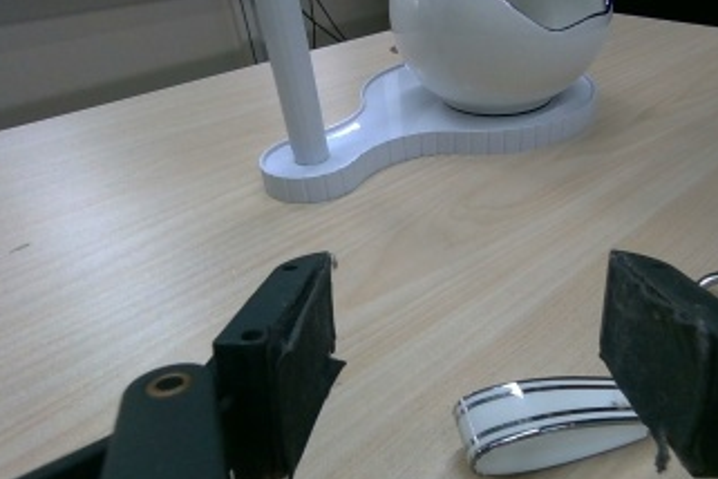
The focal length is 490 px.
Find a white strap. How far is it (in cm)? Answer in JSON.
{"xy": [544, 421], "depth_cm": 12.2}
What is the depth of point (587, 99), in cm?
32.4
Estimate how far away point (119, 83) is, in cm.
136.4
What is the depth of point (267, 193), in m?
0.27
